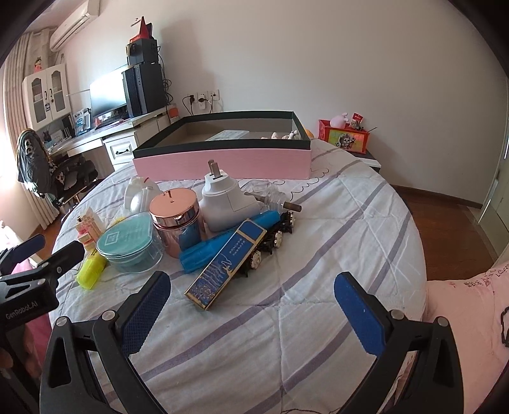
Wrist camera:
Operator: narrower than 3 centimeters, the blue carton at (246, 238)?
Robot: yes
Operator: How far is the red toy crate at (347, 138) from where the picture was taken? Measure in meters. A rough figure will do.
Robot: 1.12 meters
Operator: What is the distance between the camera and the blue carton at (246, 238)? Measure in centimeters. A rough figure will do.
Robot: 15 centimeters
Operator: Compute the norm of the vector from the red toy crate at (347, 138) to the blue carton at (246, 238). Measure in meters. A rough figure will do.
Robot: 1.28 meters
